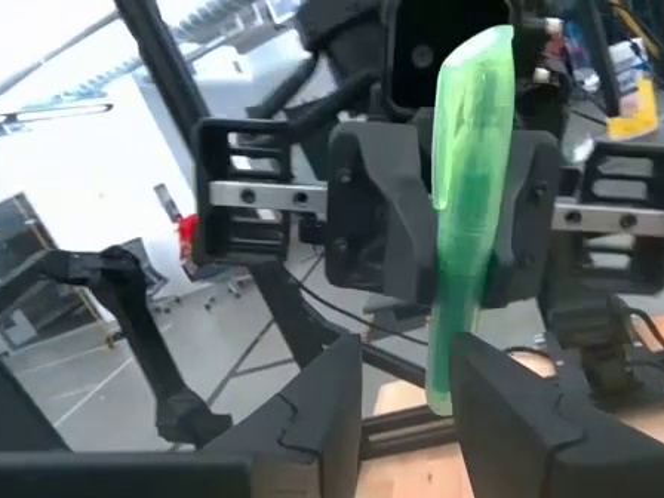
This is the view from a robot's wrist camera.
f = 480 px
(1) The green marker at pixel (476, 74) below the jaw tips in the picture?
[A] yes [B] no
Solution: [B] no
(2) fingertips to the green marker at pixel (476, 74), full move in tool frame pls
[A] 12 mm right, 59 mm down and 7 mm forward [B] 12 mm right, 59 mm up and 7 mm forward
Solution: [B] 12 mm right, 59 mm up and 7 mm forward
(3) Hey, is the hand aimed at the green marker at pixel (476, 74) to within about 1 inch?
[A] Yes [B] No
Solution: [B] No
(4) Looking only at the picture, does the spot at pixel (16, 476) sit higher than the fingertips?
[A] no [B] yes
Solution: [A] no
